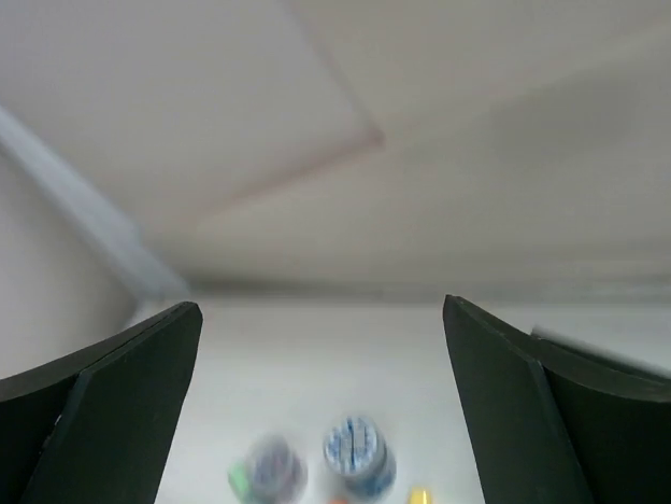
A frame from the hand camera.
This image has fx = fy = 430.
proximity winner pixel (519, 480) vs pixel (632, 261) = pixel (519, 480)
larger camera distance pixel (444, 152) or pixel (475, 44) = pixel (444, 152)
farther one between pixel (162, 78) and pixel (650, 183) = pixel (162, 78)
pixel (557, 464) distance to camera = 2.9 inches
